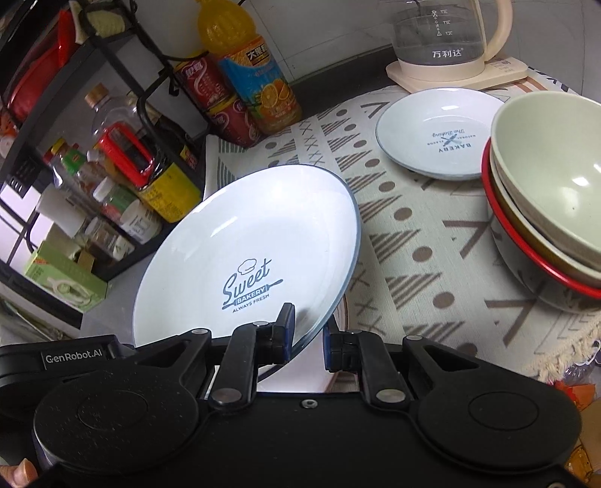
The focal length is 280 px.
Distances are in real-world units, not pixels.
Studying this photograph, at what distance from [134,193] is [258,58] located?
0.28 meters

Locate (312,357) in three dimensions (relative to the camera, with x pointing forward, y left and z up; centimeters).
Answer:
(19.4, -0.3, -8.1)

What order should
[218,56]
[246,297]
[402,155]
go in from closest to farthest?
1. [246,297]
2. [402,155]
3. [218,56]

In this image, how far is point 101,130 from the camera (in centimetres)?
25.4

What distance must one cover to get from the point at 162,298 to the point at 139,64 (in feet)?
1.34

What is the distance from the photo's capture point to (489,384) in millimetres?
52

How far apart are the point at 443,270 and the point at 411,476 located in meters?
0.20

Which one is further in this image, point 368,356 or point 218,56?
point 218,56

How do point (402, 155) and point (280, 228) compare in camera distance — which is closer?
point (280, 228)

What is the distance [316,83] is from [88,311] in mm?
616

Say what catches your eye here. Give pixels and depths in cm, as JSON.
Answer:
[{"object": "small white saucer", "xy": [436, 131], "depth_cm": 28.7}, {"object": "patterned cloth mat", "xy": [413, 232], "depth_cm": 23.5}]

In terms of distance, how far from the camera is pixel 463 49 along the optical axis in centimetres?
25.4

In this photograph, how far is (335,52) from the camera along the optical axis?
41.2 cm

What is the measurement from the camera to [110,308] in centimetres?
38.8

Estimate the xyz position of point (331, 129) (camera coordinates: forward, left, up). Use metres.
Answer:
(0.376, -0.033, 0.169)

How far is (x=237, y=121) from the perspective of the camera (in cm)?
41.4

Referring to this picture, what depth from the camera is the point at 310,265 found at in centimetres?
17.5

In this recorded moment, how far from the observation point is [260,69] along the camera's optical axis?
0.34m
